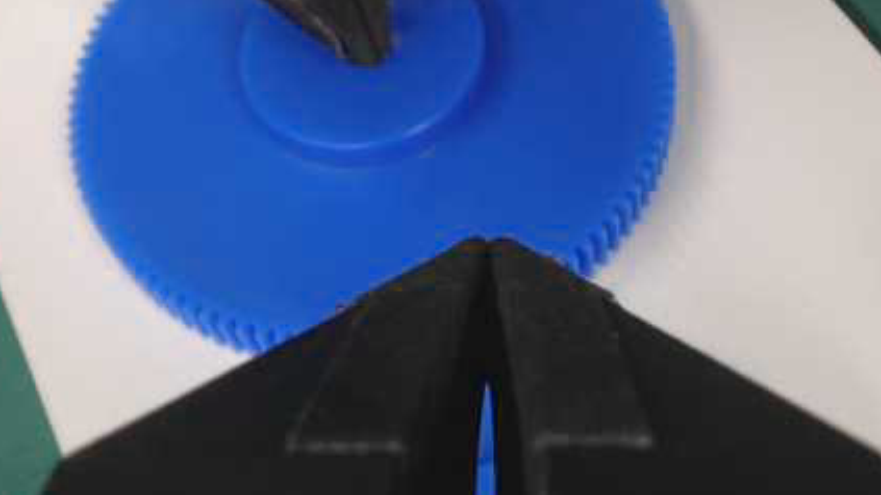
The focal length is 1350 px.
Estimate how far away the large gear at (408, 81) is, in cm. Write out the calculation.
True size ≈ 14.8 cm
Opposite edges: (73, 161), (666, 20)
Size in pixels = √((666 − 73)² + (161 − 20)²) = 610 px
Depth = focal length × true size ÷ size in pixels = 1350 × 14.8 ÷ 610 = 32.8 cm
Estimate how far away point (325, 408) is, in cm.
9.5
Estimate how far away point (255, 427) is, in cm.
9.2
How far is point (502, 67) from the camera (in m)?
0.328
